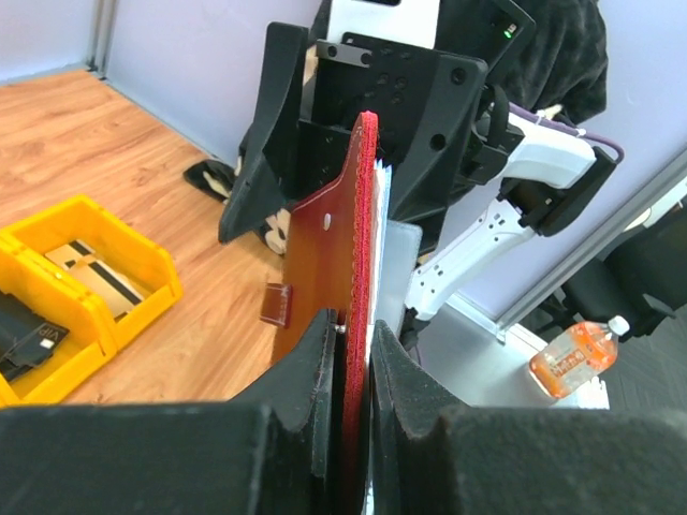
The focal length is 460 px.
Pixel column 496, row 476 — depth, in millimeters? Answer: about 31 mm
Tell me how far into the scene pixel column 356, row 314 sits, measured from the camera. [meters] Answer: about 0.113 m
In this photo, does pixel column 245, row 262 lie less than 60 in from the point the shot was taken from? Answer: yep
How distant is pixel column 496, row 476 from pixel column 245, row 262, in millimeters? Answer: about 765 mm
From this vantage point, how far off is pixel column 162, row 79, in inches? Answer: about 38.1 in
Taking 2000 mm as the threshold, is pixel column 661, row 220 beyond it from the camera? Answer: yep
